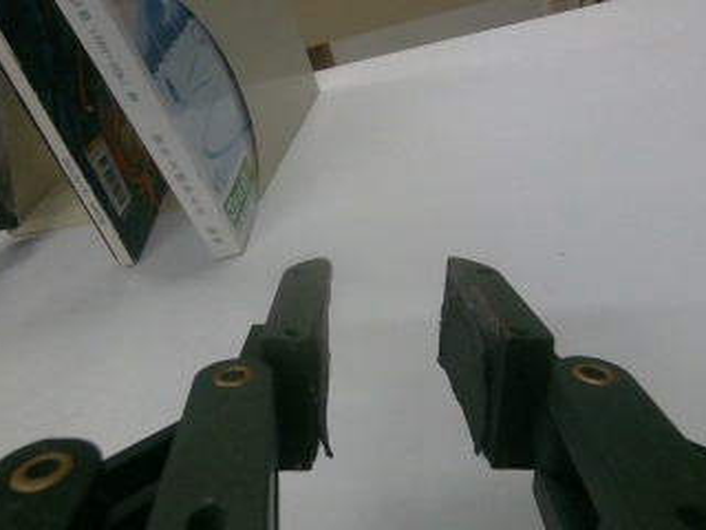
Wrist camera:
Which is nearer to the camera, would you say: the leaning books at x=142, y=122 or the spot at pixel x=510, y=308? the spot at pixel x=510, y=308
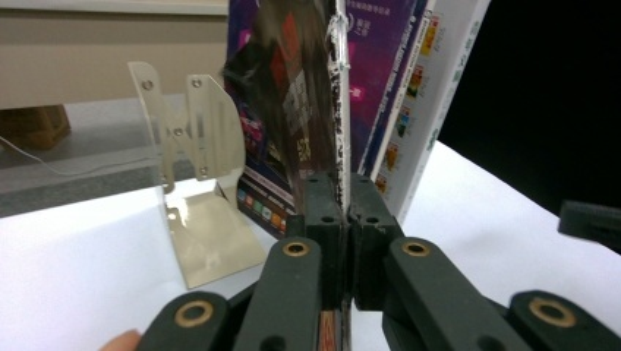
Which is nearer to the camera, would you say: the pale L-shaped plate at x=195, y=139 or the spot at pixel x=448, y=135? the pale L-shaped plate at x=195, y=139
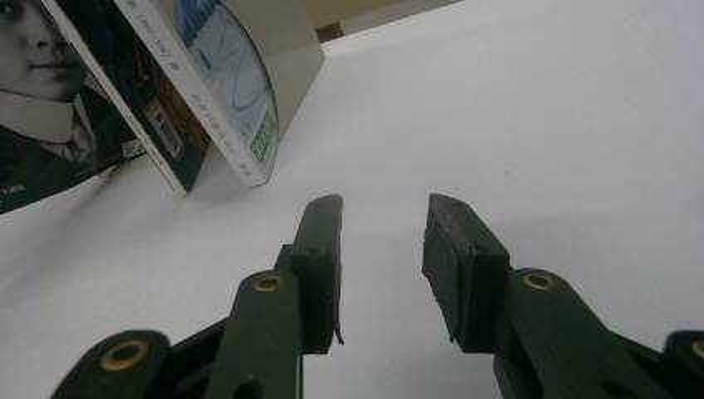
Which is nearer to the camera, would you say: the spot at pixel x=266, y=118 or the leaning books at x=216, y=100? the leaning books at x=216, y=100
